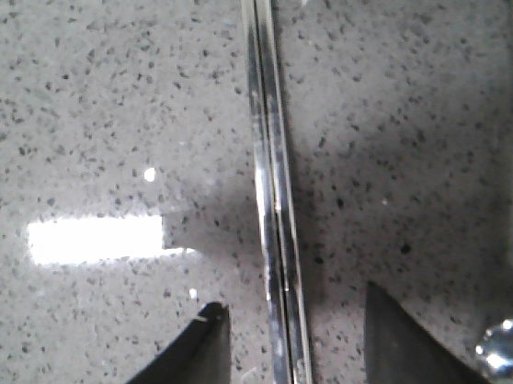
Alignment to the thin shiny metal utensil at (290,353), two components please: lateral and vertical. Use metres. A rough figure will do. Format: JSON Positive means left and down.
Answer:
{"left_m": 0.00, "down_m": 0.03}
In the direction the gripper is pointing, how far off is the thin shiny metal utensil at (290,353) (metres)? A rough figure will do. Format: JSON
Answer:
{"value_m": 0.03}
